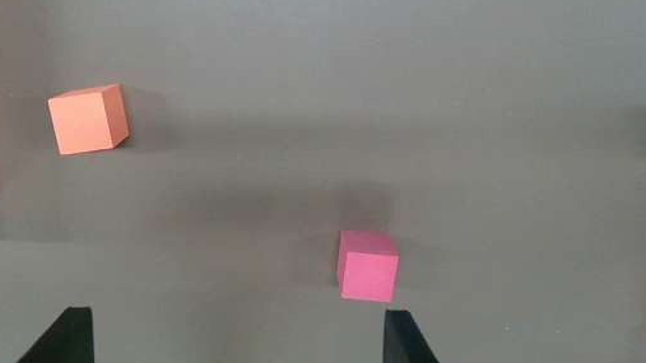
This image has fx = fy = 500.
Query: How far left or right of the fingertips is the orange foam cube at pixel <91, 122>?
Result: Left 7.1 in
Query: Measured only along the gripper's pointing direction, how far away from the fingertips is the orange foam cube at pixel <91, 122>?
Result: 14.2 in
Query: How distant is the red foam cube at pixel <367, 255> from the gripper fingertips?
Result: 16.4 in
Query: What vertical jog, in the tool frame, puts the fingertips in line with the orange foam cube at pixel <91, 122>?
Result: Up 1.7 in
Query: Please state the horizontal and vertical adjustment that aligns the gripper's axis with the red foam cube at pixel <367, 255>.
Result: Right 4.6 in / down 4.3 in
